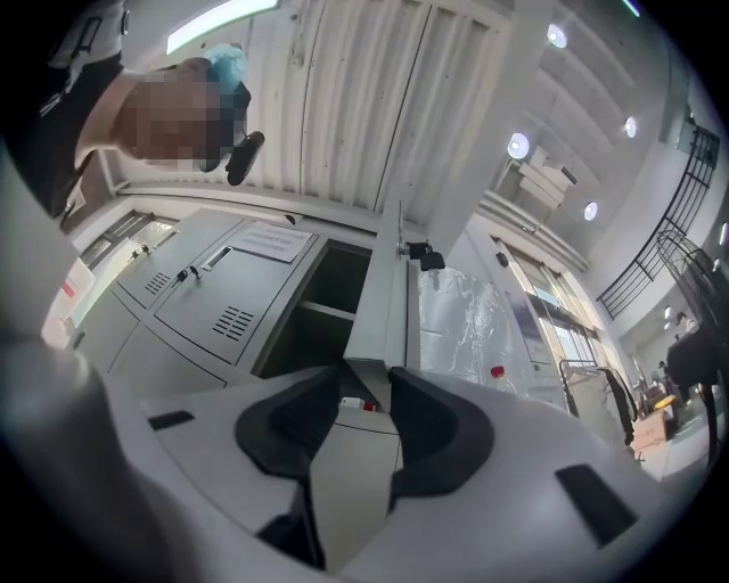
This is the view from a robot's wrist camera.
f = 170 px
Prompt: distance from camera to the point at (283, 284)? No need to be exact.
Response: 38 cm

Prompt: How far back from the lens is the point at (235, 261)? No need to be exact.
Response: 39 cm

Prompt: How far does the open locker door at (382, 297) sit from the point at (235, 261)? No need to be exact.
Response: 46 cm

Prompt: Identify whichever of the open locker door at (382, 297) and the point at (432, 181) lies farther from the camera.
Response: the point at (432, 181)

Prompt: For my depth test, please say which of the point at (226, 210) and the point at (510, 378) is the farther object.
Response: the point at (226, 210)

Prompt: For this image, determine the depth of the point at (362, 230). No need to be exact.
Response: 153 cm

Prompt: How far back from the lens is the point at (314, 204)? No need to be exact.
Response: 143 cm

